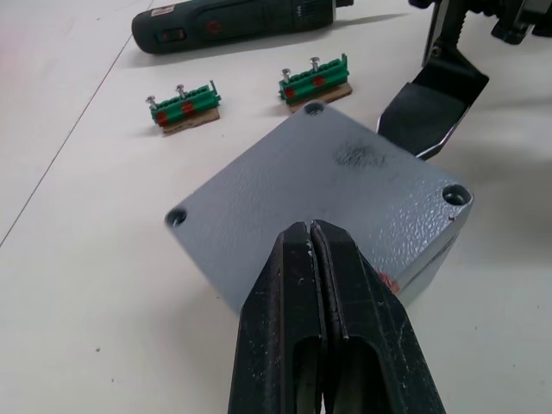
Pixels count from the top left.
Moving leftward in the image from the thin metal screw located at x=150, y=99, is the gripper heading away from or toward the small green connector block located at x=332, y=73?
away from
Along the image's horizontal, which way should someone push the small green connector block located at x=332, y=73 to move it toward the thin metal screw located at x=150, y=99, right or left?
left
